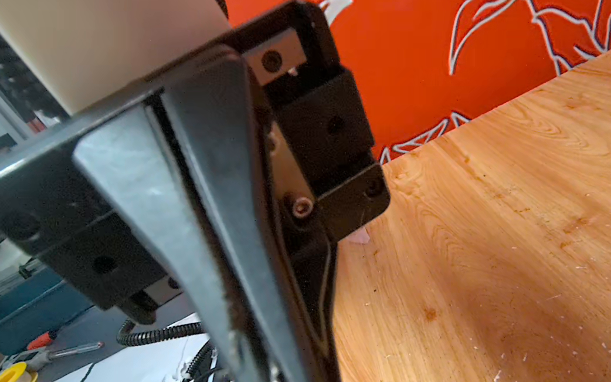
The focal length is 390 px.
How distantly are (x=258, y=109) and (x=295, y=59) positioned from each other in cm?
3.5

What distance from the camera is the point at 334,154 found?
0.134 m

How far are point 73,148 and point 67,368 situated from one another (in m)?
0.629

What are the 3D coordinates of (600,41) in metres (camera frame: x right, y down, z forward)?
(0.532, -0.249, 0.669)

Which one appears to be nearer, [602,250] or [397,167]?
[602,250]

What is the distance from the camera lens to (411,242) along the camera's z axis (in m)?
0.463

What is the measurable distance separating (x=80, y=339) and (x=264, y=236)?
710 mm

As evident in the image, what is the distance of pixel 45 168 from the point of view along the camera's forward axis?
106 millimetres

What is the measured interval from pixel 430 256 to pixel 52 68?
384 mm

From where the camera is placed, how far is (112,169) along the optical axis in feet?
0.310

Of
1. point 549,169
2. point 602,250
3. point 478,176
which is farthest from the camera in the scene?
point 478,176

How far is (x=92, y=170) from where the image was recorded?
0.097 meters

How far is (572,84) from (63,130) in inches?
27.20

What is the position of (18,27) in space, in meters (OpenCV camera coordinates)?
(-0.066, -0.035, 0.109)

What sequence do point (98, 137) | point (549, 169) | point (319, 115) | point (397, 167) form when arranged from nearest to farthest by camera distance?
point (98, 137) < point (319, 115) < point (549, 169) < point (397, 167)

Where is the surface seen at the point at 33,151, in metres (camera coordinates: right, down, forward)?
(-0.063, -0.008, 0.107)

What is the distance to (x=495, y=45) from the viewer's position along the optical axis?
664 mm

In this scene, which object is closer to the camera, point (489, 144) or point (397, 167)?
point (489, 144)

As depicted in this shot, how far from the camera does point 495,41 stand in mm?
662

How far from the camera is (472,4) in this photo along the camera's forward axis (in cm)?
64.3

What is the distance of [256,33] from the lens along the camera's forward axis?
0.128 metres

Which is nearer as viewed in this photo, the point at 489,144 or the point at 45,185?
the point at 45,185

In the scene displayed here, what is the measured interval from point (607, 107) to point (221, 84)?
0.591 metres
